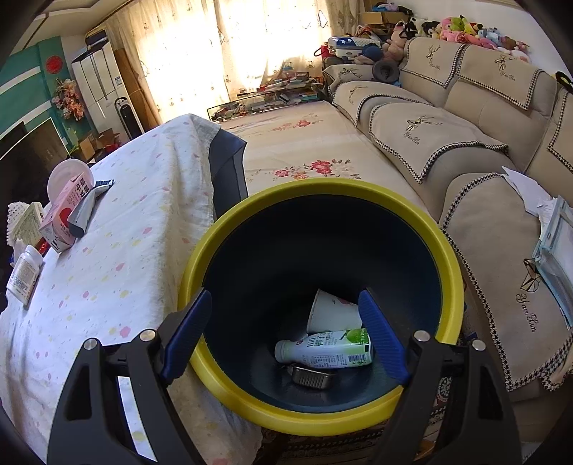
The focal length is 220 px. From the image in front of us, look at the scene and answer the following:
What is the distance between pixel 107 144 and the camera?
1564 millimetres

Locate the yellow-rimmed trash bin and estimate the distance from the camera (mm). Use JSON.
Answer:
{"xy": [444, 247], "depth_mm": 145}

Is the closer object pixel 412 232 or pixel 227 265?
pixel 412 232

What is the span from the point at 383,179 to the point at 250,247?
0.899 metres

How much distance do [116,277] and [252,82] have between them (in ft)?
8.885

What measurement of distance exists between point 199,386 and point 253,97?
8.224 feet

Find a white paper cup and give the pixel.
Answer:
[333,315]

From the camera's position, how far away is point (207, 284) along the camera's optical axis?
0.620 ft

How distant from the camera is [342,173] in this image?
102.3cm

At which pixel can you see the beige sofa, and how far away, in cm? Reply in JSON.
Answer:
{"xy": [466, 150], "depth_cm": 55.0}

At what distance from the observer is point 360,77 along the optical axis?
1.394 metres

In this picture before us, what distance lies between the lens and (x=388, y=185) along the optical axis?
902mm

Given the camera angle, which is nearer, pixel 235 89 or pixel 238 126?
pixel 238 126

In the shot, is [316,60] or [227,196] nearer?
[227,196]

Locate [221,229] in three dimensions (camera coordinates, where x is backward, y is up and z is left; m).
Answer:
(-0.208, 0.005, 0.061)

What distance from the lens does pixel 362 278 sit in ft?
0.847

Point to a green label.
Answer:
(326, 351)

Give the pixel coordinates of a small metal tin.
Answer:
[312, 377]

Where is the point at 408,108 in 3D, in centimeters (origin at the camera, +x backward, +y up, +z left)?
(-83.9, 62.6, -61.4)

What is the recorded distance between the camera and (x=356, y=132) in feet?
4.295

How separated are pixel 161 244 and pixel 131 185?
0.485 ft

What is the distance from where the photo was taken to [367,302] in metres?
0.102
